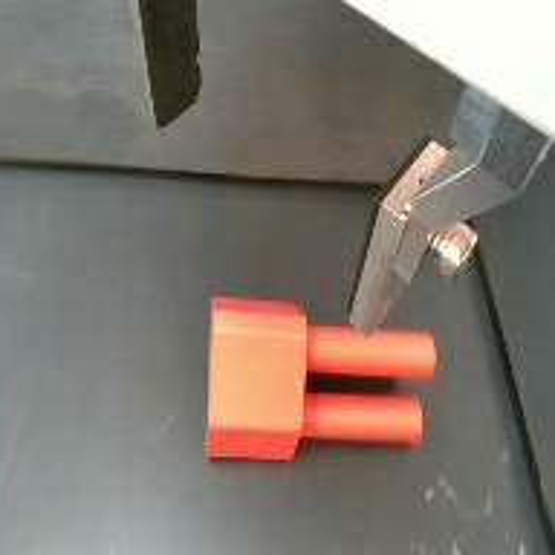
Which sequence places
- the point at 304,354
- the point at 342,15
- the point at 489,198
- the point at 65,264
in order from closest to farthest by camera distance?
the point at 489,198
the point at 304,354
the point at 65,264
the point at 342,15

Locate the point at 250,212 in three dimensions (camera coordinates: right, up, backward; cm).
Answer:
(-1.8, 3.2, -29.4)

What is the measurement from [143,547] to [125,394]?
5.9cm

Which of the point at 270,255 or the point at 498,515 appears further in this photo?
the point at 270,255

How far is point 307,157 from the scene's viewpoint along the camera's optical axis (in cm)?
29.9

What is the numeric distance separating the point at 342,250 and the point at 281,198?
0.163 ft

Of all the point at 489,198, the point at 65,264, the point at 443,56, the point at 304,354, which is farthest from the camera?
the point at 65,264

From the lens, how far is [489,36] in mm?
63

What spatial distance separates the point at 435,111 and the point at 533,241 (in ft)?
0.280

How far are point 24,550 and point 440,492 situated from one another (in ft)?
0.618

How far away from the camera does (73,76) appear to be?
0.286 meters

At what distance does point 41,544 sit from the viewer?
18.8 cm

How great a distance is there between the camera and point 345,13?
0.286 metres

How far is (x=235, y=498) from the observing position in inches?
8.09

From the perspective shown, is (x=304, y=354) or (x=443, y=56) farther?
(x=304, y=354)

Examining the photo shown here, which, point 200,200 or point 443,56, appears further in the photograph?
point 200,200

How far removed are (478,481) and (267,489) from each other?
0.100 metres

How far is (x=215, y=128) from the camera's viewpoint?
0.966ft

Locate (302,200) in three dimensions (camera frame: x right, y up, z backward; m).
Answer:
(0.016, 0.038, -0.303)

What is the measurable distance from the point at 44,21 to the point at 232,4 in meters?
0.123

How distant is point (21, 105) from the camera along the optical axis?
288mm

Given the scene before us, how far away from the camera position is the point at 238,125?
29.5 centimetres

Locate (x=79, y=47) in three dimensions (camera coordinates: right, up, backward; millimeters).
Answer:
(-130, 113, -284)
